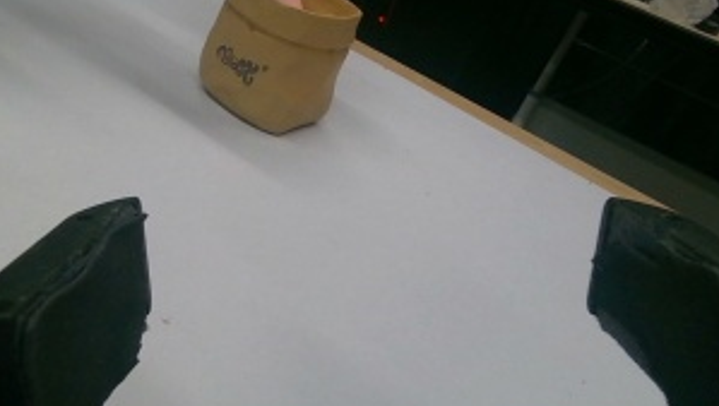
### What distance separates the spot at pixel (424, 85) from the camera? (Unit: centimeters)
It's 53.1cm away.

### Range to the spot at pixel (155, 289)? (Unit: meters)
The depth is 0.188m.

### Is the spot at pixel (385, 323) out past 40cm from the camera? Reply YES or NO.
NO

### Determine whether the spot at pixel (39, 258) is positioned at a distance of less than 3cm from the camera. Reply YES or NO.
NO

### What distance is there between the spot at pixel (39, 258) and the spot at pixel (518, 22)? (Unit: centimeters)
~174.2cm

